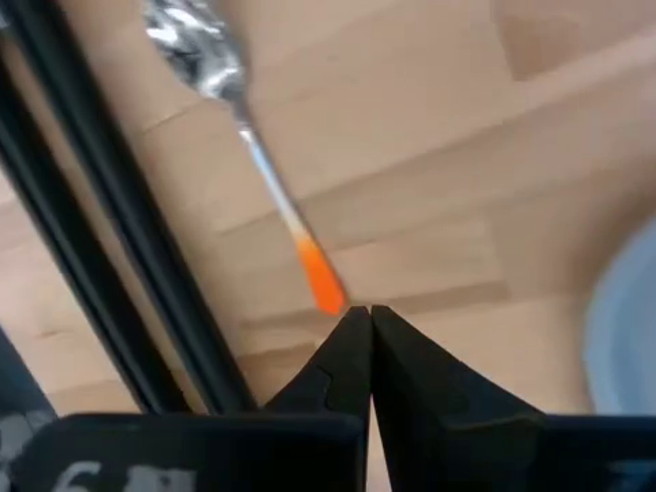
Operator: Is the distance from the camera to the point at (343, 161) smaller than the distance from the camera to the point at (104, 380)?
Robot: Yes
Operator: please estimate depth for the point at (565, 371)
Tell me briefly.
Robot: Approximately 20.9 cm.
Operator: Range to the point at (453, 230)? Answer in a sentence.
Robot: It's roughly 20.0 cm from the lens.
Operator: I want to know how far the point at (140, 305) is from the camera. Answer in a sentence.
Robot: That's 27.4 cm.
